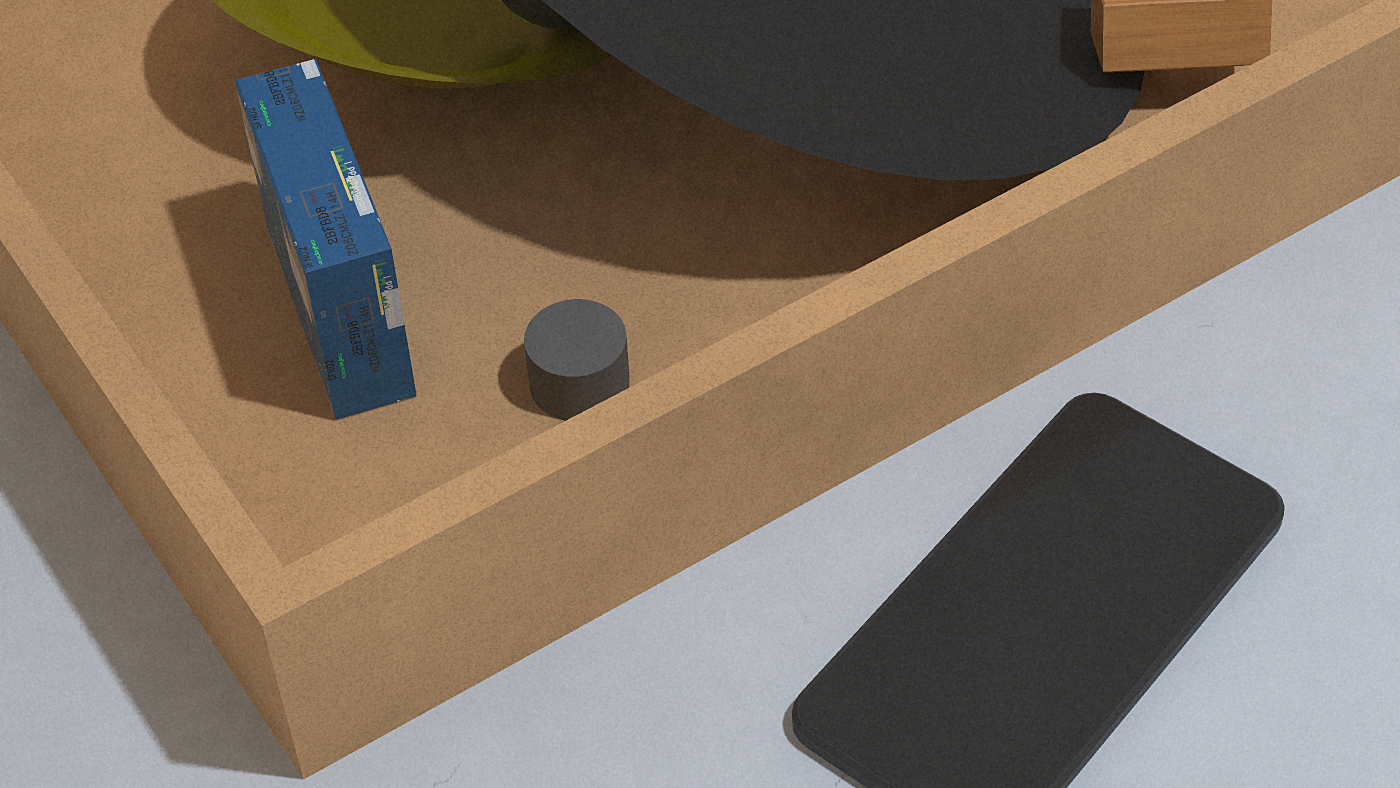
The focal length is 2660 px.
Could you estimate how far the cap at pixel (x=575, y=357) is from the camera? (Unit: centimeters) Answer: 80.3 centimetres.
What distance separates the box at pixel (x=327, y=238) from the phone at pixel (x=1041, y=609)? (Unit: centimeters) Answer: 23.2 centimetres.
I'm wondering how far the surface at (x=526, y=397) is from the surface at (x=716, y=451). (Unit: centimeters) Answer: 9.4 centimetres.
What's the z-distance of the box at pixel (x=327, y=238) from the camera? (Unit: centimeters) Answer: 77.3 centimetres.
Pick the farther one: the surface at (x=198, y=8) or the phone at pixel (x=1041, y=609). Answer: The surface at (x=198, y=8).
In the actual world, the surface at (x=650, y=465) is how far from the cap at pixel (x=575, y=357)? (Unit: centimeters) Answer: 7.8 centimetres.
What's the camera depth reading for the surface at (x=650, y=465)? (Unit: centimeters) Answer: 73.6 centimetres.
